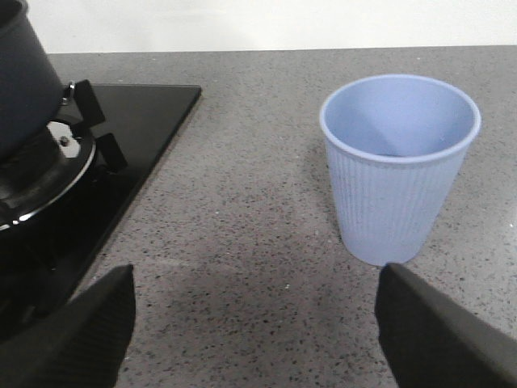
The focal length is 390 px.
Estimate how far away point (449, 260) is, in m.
0.269
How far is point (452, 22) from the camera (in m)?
0.462
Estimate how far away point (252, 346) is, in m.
0.244
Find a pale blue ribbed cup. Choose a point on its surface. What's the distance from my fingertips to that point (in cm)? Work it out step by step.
Where the fingertips would meet: at (264, 293), depth ≈ 11.7 cm
Pale blue ribbed cup: at (399, 131), depth ≈ 26.2 cm
Ahead = object depth - fingertip depth = 26.2 - 11.7 = 14.5 cm
Right of the fingertips ≈ 9.0 cm
Down from the fingertips ≈ -6.8 cm
Straight-line distance = sqrt(ahead^2 + right^2 + down^2) = sqrt(14.5^2 + 9.0^2 + (-6.8)^2) = 18.4 cm
